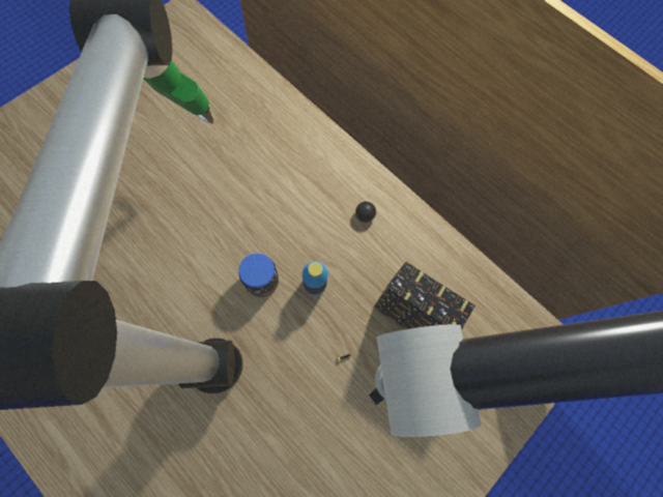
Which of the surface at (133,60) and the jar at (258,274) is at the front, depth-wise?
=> surface at (133,60)
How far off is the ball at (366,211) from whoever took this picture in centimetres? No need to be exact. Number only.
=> 104
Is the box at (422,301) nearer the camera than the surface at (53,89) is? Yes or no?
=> Yes.
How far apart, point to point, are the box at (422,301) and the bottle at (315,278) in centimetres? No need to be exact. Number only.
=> 24
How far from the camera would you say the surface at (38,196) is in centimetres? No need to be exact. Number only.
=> 35
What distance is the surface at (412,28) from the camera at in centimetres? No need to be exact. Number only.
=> 100
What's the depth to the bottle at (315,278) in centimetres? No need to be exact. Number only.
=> 91
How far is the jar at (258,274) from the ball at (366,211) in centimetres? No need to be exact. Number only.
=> 32
